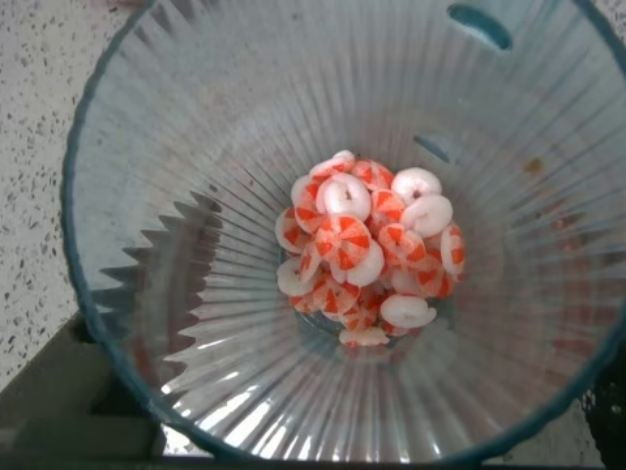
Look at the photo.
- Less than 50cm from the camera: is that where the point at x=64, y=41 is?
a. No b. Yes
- b
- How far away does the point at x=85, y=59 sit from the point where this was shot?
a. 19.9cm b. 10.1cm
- a
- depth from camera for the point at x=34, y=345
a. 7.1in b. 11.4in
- a
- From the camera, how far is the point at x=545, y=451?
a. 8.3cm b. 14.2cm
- b
